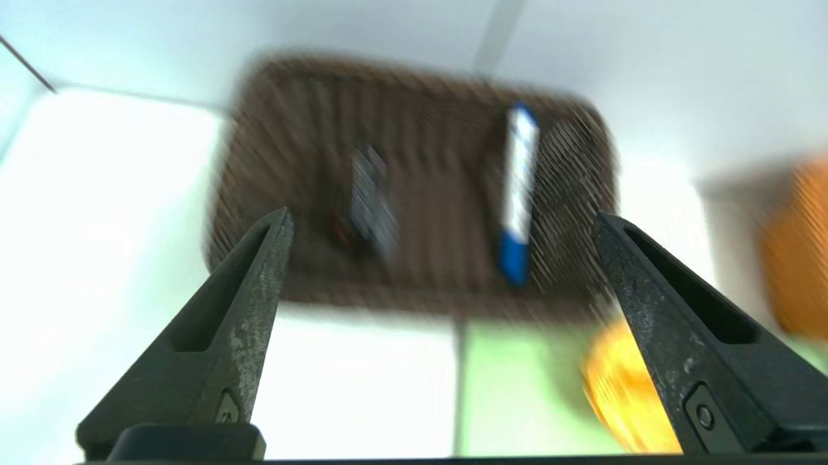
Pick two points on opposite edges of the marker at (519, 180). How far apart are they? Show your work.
Real span ≈ 16.0 cm
Edges: (513, 284), (525, 104)
Span in pixels = √((525 − 513)² + (284 − 104)²) = 180 px
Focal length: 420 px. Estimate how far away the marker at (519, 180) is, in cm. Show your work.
Distance from the camera = focal length × real span / span in pixels = 420 × 16.0 / 180 = 37.3 cm
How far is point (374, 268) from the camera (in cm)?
37.6
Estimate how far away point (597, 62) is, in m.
0.322
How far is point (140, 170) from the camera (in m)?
0.392
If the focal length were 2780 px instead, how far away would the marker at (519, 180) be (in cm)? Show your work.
Distance from the camera = focal length × real span / span in pixels = 2780 × 16.0 / 180 = 247.1 cm
